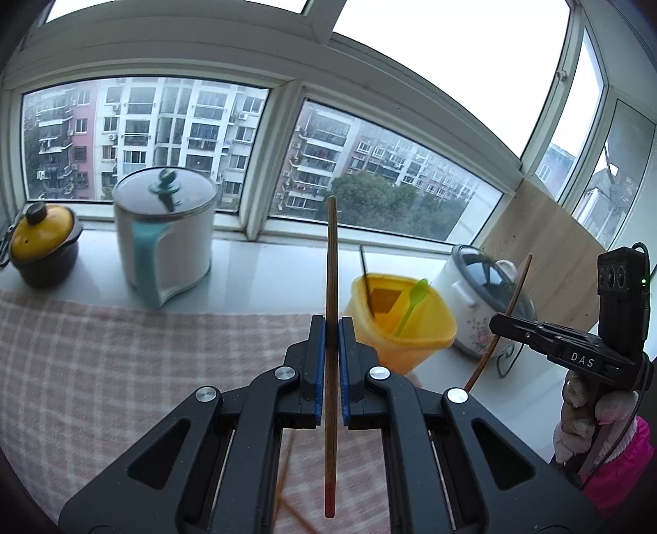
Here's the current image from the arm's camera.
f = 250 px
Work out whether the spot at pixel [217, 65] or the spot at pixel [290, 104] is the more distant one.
the spot at pixel [290, 104]
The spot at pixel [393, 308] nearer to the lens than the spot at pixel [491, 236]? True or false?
true
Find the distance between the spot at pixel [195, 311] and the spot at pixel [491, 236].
0.988 m
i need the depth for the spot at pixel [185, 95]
0.340 m
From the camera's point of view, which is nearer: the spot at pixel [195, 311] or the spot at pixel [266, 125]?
the spot at pixel [195, 311]
